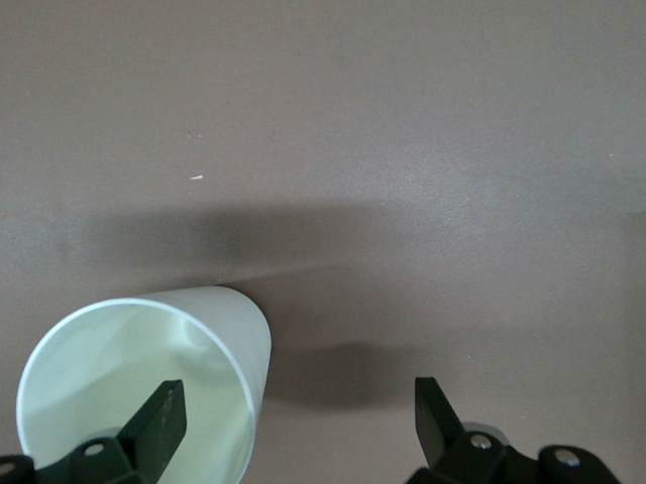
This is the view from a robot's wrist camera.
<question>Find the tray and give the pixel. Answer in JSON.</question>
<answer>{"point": null}</answer>
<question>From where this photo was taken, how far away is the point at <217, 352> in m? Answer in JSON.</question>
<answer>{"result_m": 0.201}</answer>
